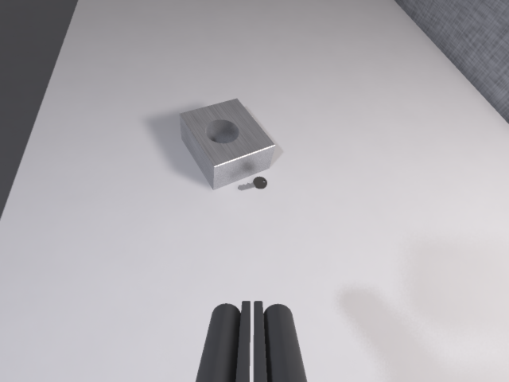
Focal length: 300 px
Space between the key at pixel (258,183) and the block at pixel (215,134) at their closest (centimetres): 0.7 cm
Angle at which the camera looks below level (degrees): 53°
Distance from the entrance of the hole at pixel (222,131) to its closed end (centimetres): 3.8 cm
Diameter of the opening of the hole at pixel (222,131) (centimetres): 4.3 cm
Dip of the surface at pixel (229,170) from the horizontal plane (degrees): 90°
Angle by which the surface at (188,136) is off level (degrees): 89°
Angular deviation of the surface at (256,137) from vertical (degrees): 90°
